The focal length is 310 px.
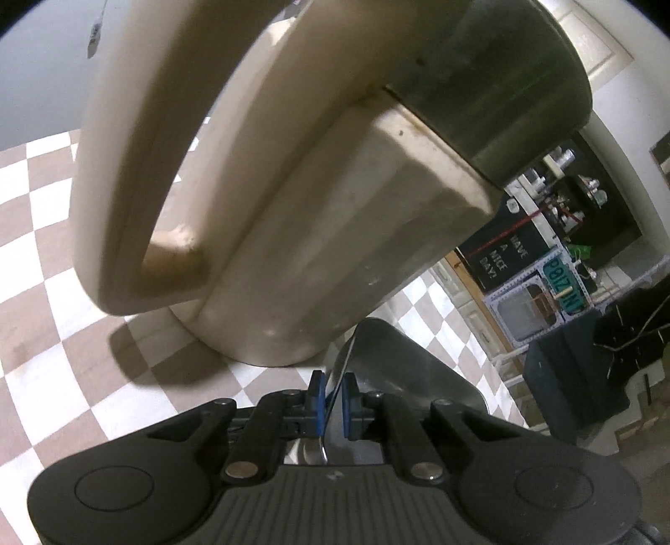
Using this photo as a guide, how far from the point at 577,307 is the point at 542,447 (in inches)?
75.39

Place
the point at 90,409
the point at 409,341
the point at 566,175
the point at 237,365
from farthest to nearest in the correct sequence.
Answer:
the point at 566,175
the point at 409,341
the point at 237,365
the point at 90,409

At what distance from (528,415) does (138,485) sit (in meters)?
2.039

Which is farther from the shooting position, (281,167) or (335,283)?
(335,283)

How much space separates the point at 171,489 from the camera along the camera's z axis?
4.8 centimetres

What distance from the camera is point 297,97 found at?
0.242 ft

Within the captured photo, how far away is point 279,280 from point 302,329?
0.037 m

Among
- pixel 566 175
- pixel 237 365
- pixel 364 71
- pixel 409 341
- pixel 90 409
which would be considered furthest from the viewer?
pixel 566 175

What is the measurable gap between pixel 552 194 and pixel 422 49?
1.918m

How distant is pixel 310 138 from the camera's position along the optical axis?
0.275 feet

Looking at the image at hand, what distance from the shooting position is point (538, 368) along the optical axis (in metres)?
1.450

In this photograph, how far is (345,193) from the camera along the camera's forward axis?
9.7 centimetres

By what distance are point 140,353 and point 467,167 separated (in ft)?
0.558

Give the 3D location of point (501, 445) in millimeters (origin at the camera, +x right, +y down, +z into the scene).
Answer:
(41, 34, 63)

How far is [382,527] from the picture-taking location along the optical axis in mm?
43

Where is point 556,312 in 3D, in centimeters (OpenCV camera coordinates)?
(129.6, 3.8, 149.5)

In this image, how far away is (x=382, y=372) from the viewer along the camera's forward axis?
217mm

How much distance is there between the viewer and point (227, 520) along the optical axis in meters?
0.043

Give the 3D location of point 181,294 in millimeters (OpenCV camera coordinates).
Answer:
(-60, -5, 112)

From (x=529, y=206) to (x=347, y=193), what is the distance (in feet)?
6.054

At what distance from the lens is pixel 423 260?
0.128 meters

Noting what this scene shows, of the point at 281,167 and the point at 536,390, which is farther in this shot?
the point at 536,390

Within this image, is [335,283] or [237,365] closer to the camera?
[335,283]
